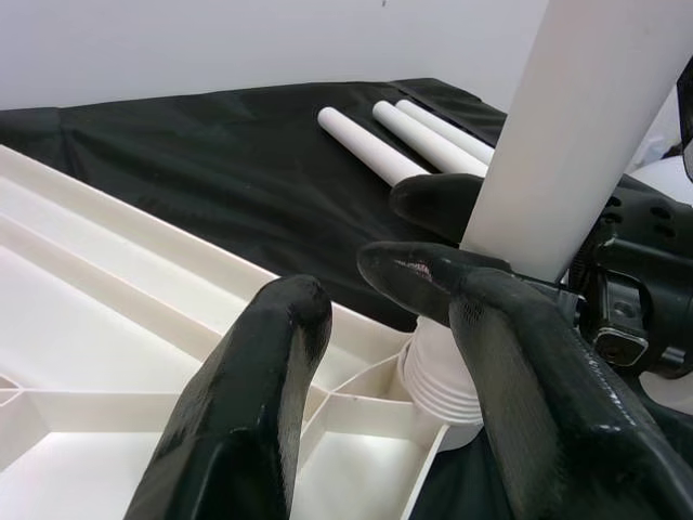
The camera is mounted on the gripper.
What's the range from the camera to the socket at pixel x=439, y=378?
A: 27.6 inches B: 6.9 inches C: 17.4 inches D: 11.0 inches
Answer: B
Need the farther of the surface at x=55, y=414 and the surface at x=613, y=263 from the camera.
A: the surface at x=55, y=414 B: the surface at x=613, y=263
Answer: A
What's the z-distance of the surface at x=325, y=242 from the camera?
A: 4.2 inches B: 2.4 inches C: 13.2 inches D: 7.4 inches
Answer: C
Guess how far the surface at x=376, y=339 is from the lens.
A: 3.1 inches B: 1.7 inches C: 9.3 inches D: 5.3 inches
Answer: C
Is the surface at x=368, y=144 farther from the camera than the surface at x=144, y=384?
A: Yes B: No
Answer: A
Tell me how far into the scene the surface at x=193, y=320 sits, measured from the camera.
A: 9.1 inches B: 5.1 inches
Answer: A
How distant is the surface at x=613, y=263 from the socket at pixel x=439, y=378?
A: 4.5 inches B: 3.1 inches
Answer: B
